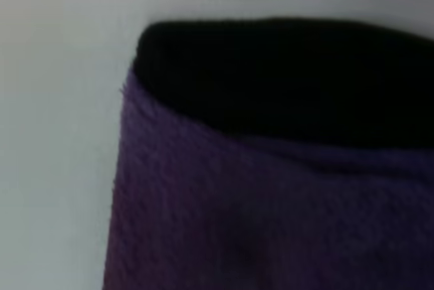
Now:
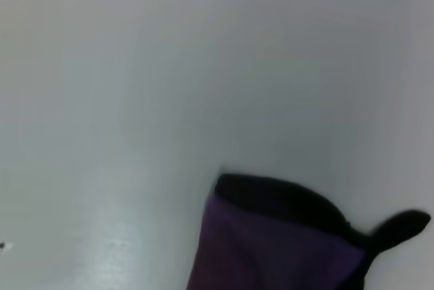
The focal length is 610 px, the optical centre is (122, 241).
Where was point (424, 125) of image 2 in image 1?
out of view
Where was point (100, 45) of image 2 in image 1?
out of view
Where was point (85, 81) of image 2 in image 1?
out of view
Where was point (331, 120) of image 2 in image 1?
out of view
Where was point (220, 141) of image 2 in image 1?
out of view
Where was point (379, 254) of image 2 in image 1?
out of view
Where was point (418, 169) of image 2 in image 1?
out of view
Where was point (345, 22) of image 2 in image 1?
out of view
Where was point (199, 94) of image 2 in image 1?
out of view
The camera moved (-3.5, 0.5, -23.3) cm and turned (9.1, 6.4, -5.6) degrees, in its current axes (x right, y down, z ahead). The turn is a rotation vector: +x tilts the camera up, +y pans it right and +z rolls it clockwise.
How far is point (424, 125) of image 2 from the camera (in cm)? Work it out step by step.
Match in image 1: out of view, so can't triangulate
Estimated depth ≈ 37.0 cm
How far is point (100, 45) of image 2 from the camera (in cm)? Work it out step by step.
Match in image 1: out of view, so can't triangulate
Estimated depth ≈ 36.9 cm
